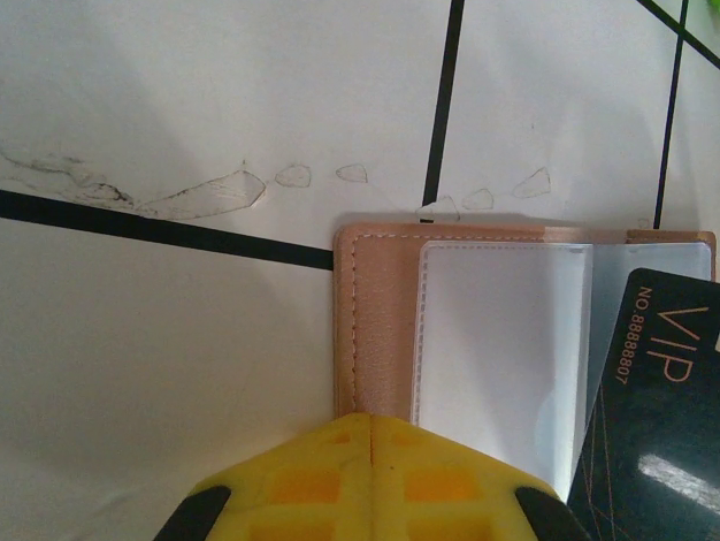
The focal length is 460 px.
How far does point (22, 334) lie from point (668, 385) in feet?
0.434

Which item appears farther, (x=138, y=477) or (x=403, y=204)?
(x=403, y=204)

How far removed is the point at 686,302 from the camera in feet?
0.351

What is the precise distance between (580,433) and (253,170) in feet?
0.387

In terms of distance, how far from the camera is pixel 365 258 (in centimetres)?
9.3

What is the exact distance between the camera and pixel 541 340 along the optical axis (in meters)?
0.122

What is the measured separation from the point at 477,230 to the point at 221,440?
7.2cm

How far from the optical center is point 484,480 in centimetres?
6.6

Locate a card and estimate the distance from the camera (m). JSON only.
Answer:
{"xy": [660, 419], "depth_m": 0.109}

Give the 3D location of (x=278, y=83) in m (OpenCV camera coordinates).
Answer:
(-0.015, -0.035, 0.085)

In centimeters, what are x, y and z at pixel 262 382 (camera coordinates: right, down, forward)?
(-1.8, 2.1, 8.6)

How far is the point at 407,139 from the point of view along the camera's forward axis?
3.97 inches

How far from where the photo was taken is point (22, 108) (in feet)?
0.215

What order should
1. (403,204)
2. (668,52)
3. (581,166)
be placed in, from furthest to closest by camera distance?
(668,52)
(581,166)
(403,204)

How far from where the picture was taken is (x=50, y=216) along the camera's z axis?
0.223ft

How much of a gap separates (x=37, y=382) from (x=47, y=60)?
0.158 feet

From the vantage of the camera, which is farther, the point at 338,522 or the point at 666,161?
the point at 666,161

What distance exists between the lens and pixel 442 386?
0.104 meters
